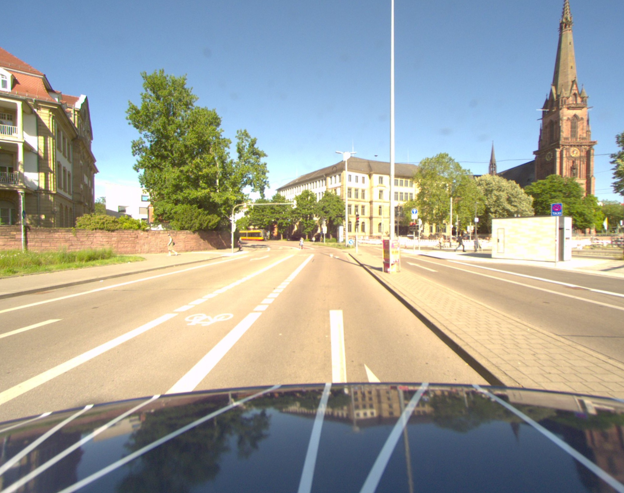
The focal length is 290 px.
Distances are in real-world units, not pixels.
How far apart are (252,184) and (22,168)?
69.3 ft

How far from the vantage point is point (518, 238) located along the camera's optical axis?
17.9m

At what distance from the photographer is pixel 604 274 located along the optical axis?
1179cm

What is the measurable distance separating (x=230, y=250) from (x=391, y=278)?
2819cm

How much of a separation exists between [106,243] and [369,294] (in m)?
25.1

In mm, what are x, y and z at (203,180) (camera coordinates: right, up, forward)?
(-12105, 7392, 32823)

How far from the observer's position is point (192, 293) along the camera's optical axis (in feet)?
30.7

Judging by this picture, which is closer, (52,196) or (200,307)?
(200,307)

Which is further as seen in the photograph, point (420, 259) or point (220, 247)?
point (220, 247)

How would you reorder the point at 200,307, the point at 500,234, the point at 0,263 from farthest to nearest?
1. the point at 500,234
2. the point at 0,263
3. the point at 200,307

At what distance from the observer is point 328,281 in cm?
1085

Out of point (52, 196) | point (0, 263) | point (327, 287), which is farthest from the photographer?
point (52, 196)

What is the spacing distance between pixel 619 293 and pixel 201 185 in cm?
3409

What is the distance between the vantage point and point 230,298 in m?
8.34

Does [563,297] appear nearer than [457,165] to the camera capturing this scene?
Yes

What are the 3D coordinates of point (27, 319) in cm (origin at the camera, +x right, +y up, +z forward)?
(-639, -163, 693)

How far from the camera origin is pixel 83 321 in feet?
21.3

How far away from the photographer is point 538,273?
1230 centimetres

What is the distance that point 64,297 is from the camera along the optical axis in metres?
9.49

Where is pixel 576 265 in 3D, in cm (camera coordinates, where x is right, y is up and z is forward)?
(1531, -111, 1562)

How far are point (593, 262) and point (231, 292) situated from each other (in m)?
21.3

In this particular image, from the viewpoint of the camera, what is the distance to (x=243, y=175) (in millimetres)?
35271

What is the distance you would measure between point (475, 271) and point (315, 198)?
217 ft
